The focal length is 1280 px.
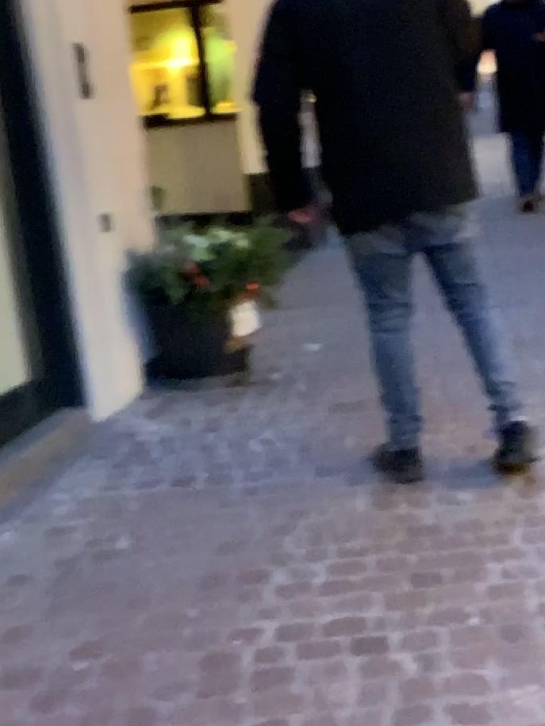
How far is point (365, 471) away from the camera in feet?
12.9

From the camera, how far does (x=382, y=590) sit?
10.0 feet

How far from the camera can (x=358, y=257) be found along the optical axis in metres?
3.73

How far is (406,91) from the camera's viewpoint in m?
3.47

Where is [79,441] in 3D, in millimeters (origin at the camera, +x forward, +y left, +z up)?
(4461, 658, -271)

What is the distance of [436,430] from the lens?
4252 mm

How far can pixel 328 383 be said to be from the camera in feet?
16.2

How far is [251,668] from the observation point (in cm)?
274

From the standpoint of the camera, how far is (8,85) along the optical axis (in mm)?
4607

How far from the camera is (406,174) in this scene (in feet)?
11.4

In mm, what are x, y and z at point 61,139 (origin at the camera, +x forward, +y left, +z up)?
(4713, 764, 816)

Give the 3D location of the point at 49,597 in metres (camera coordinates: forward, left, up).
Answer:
(3.22, 0.55, -0.58)
